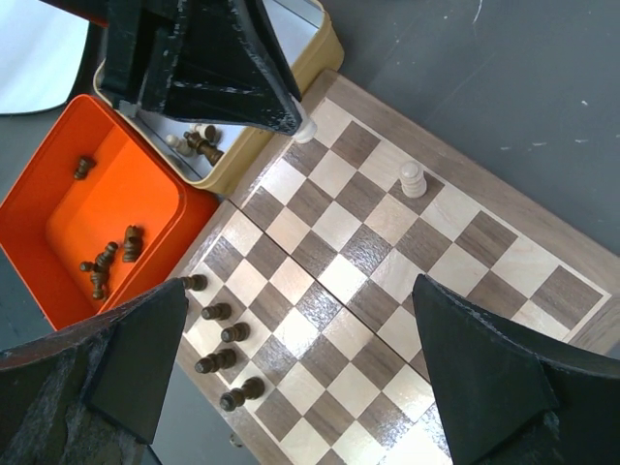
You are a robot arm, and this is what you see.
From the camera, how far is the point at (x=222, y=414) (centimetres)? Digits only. 32.0
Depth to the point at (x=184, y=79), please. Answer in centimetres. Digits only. 17.9
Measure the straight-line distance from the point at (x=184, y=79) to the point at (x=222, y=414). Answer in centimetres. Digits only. 26.6
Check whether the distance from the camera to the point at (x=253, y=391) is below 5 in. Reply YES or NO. NO
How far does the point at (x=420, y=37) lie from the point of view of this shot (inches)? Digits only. 12.8
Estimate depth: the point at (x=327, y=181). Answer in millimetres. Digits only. 311
